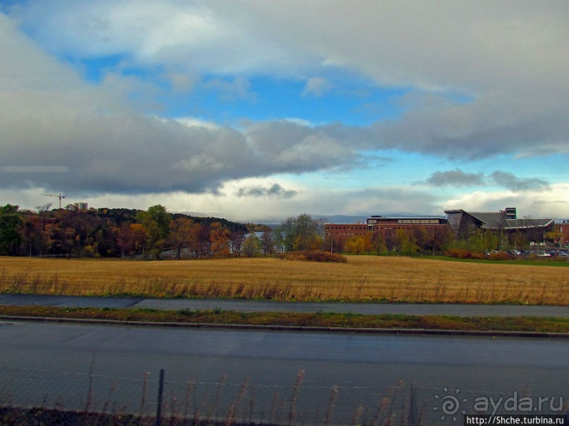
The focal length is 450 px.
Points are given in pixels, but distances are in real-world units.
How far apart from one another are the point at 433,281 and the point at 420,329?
21.8 m

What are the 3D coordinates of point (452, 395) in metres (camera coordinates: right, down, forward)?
(2.61, 2.84, 6.93)

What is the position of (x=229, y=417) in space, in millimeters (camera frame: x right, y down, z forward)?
(-664, 2477, 5383)

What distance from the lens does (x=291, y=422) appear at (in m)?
5.72

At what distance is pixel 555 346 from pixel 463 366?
3.83 meters

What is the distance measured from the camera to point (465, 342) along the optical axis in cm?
1138

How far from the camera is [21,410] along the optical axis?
5.86m

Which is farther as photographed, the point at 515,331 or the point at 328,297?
the point at 328,297

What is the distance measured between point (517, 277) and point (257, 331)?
33.9 m

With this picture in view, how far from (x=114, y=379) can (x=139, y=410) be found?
1328 millimetres

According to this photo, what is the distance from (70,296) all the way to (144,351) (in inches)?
451

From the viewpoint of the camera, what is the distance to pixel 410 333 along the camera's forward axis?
12.4 metres

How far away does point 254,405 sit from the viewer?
6496mm

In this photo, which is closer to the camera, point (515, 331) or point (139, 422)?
point (139, 422)

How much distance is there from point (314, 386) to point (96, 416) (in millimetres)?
3411

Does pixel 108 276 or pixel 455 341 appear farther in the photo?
pixel 108 276

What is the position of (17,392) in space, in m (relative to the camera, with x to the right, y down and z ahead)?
(-4.00, 2.70, 6.70)

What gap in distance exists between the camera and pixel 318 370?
28.2 ft

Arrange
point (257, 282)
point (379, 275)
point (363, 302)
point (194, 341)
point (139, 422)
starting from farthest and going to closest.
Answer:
point (379, 275) > point (257, 282) > point (363, 302) > point (194, 341) > point (139, 422)

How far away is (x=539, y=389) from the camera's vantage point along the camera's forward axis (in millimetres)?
7480

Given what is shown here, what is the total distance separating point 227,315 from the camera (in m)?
14.4

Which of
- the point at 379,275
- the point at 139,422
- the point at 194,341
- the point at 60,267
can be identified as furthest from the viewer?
the point at 60,267

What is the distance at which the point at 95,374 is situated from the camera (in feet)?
26.7
